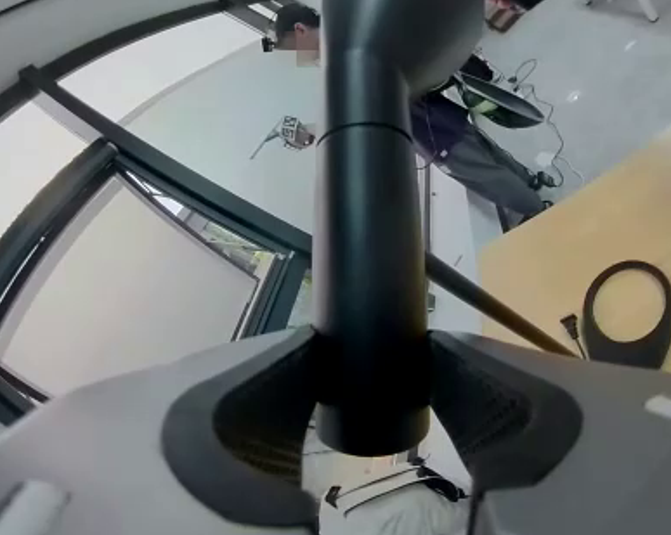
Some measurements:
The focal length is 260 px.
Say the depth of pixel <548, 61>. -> 126.0cm.
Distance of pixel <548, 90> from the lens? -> 123.9cm.
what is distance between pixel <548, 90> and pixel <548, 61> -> 40.4cm.
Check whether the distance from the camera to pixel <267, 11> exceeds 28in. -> Yes.
